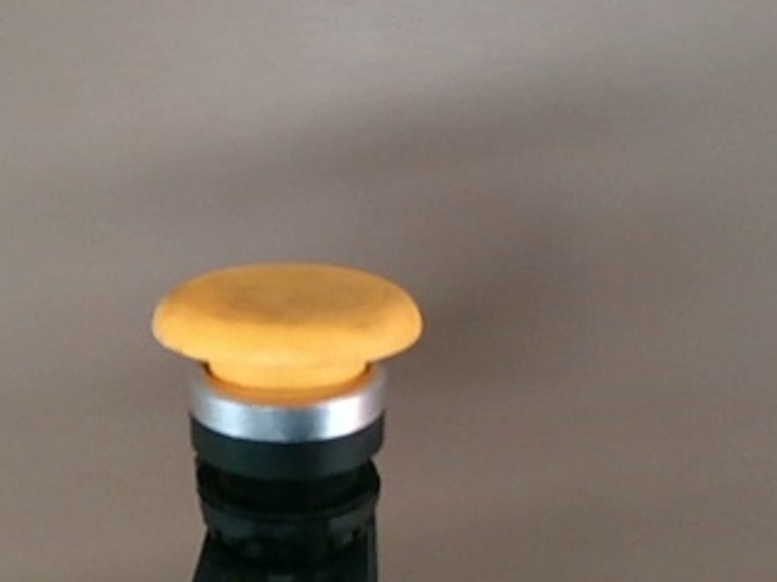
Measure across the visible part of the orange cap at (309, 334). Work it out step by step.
True size ≈ 3.9 cm
Edge pixels: (154, 334), (420, 334)
Apparent size = 420 - 154 = 266 px
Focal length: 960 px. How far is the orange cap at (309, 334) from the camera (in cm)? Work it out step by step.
Depth = focal length * true size / apparent size = 960 * 3.9 / 266 = 14.1 cm
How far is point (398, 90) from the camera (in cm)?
39.2
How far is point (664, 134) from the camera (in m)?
0.390
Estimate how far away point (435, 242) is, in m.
0.408
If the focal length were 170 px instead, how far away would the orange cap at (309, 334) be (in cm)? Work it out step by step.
Depth = focal length * true size / apparent size = 170 * 3.9 / 266 = 2.5 cm
